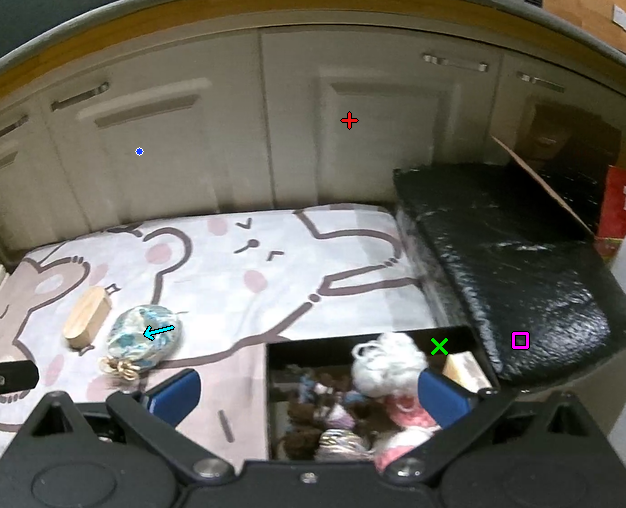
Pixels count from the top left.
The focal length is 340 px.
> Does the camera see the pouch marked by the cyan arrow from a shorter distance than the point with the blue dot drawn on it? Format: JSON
{"value": true}
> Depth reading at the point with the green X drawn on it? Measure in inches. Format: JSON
{"value_in": 12.1}
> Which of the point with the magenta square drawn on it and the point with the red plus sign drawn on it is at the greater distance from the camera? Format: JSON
{"value": "point with the red plus sign drawn on it"}
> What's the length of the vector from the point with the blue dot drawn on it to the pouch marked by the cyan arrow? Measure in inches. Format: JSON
{"value_in": 11.1}
